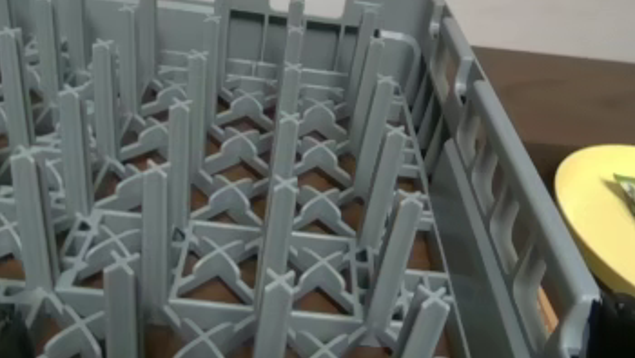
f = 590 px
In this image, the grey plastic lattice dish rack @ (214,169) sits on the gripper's left.
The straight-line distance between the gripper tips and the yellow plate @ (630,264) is 334 mm.
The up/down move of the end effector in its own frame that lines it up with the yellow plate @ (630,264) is 162 mm down.
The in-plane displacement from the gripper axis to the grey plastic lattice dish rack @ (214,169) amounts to 56 mm left and 122 mm down.
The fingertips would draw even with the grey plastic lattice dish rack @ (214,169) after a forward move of 257 mm.
